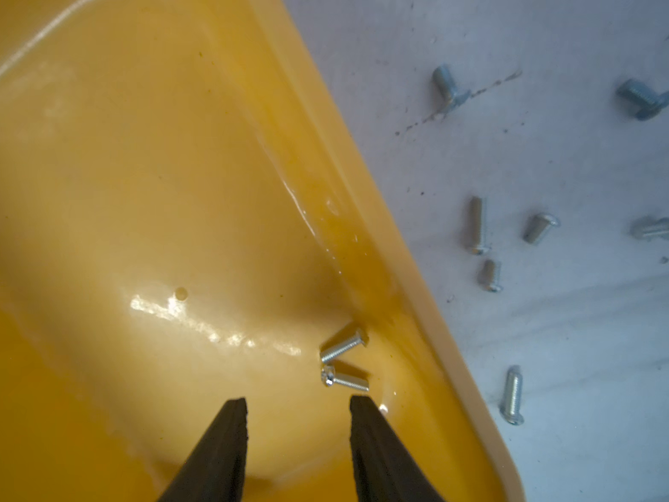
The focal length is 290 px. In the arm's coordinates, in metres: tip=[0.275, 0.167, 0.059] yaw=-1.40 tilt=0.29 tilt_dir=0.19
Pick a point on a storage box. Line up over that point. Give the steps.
Storage box: at (112, 221)
Where the gripper would land: (297, 348)
Offset right in the image ≈ -0.081 m
Offset up in the image ≈ 0.057 m
Image right, in the arm's axes = (cos(yaw), sin(yaw)) = (cos(-1.40), sin(-1.40)) = (0.170, -0.985)
Image up, in the arm's axes = (-sin(yaw), cos(yaw)) = (0.985, 0.170)
Move = offset right × image right + offset up × image up = -0.081 × (0.170, -0.985) + 0.057 × (0.985, 0.170) = (0.042, 0.089) m
Target = tip + move = (0.275, 0.167) + (0.042, 0.089) = (0.317, 0.256) m
Length of the move = √(0.042² + 0.089²) = 0.098 m
Lined up before moving (within 0.02 m)? 0.098 ≥ 0.02, so no
